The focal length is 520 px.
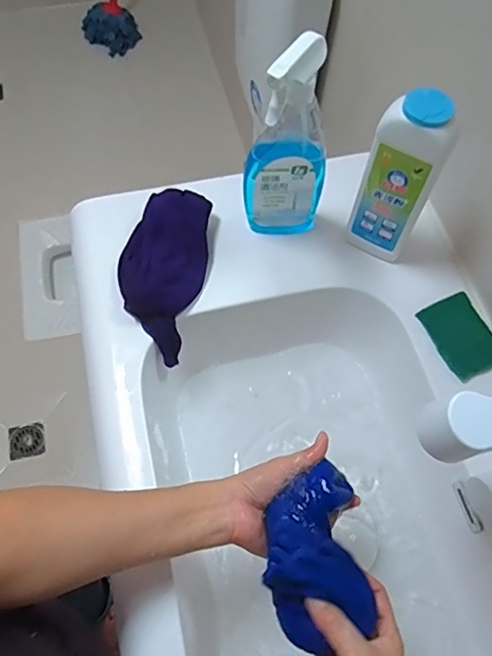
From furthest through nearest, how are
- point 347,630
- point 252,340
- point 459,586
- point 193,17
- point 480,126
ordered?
point 193,17, point 480,126, point 252,340, point 459,586, point 347,630

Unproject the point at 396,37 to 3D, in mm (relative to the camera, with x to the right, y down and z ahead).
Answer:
(250, -484, 871)

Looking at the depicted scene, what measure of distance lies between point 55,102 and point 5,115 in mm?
198

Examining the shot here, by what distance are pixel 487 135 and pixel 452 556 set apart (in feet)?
2.009

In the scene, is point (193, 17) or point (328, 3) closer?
point (328, 3)

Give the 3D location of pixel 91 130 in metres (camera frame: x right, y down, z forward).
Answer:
(-0.627, -0.799, 2.123)

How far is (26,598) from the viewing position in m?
0.394

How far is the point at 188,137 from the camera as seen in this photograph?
2.146 m

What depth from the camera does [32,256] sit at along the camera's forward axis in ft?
5.290

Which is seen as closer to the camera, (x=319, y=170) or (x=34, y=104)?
(x=319, y=170)

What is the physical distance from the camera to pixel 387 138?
52.6 cm

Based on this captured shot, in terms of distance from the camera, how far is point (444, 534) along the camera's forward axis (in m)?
0.616

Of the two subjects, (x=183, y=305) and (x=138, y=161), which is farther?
(x=138, y=161)

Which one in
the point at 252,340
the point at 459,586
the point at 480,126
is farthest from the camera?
the point at 480,126

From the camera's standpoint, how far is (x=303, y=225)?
682 mm

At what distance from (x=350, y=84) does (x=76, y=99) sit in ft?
4.922

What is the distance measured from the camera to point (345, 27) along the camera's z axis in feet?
2.988

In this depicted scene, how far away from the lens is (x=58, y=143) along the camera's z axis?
210.3 centimetres

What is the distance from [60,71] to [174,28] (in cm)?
47.6

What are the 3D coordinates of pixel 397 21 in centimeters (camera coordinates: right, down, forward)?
(24.8, -50.4, 86.0)

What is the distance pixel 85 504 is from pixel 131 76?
205.0cm

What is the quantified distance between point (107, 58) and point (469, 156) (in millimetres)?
1711

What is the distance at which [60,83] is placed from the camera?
2.051 meters
